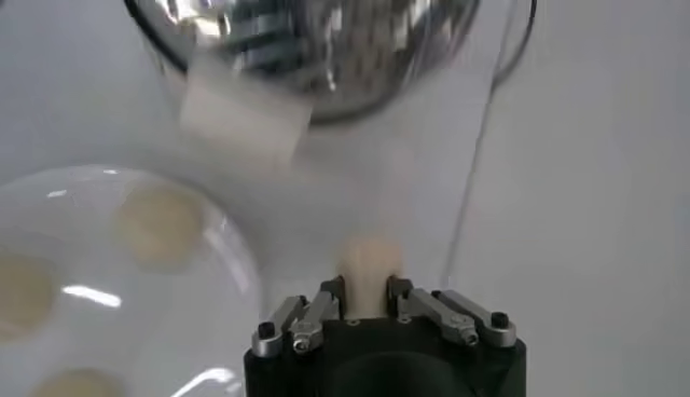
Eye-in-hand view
Looking through the camera, the spot at pixel (202, 323) is about 42.3 cm away.
Seen from the camera, the spot at pixel (39, 113) lies at a depth of 37.1 cm.
The distance of the spot at pixel (39, 113) from the spot at pixel (613, 219) is about 93.5 cm.
The spot at pixel (15, 153) and the spot at pixel (100, 337) are 20.9 cm apart.
The camera sees the spot at pixel (63, 131) at a depth of 37.8 cm.
The range from the camera to the spot at pixel (15, 153) is 36.2 cm.
Of the spot at pixel (613, 219) and the spot at pixel (100, 337), the more remote from the camera is the spot at pixel (613, 219).
